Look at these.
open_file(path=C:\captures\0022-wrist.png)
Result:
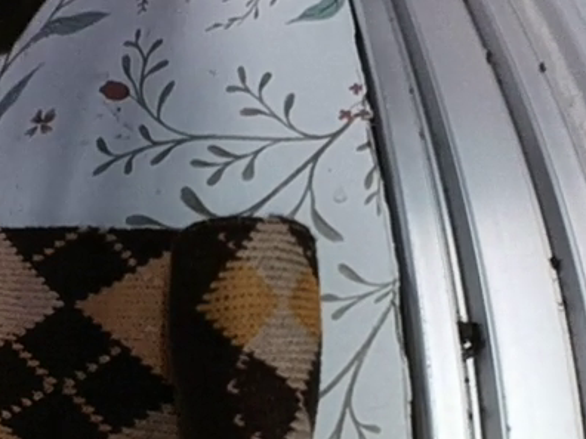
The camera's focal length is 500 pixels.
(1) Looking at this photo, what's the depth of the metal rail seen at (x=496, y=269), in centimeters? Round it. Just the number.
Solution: 12
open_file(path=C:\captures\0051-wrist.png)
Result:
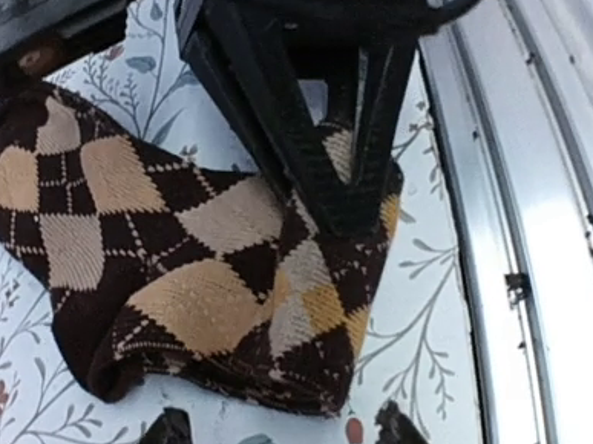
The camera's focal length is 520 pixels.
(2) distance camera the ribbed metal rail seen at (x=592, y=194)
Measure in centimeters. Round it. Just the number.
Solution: 16
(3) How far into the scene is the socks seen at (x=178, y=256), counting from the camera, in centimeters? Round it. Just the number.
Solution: 18
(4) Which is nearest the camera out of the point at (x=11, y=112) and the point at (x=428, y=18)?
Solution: point at (x=428, y=18)
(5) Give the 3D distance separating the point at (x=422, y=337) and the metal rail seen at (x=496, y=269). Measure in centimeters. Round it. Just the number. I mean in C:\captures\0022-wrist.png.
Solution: 3
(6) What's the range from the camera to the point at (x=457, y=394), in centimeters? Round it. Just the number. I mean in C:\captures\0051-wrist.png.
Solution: 14
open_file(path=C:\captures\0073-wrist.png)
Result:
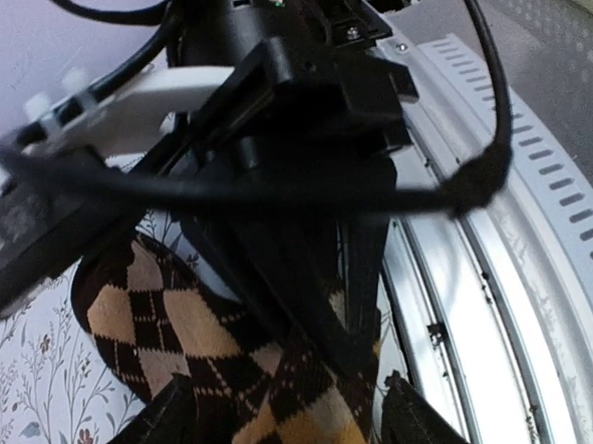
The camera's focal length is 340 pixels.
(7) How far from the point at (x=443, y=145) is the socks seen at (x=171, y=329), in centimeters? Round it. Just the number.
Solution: 18
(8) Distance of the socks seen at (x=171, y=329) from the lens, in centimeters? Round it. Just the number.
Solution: 15
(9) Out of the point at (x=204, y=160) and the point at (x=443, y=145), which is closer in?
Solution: point at (x=204, y=160)
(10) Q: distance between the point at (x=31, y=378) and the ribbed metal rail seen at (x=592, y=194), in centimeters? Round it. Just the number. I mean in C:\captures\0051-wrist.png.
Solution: 22
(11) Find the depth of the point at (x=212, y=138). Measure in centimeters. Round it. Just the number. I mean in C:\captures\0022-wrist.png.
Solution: 14
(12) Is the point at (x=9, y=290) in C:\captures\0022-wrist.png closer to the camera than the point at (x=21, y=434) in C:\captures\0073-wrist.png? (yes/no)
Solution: yes
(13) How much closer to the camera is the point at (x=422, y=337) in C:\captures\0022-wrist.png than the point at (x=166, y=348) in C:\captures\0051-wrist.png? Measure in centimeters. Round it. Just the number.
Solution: 4
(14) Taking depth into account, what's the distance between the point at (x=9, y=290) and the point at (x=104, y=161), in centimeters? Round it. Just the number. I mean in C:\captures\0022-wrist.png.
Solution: 5
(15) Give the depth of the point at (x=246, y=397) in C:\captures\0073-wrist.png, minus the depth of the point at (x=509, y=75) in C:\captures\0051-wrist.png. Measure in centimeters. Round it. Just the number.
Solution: -6
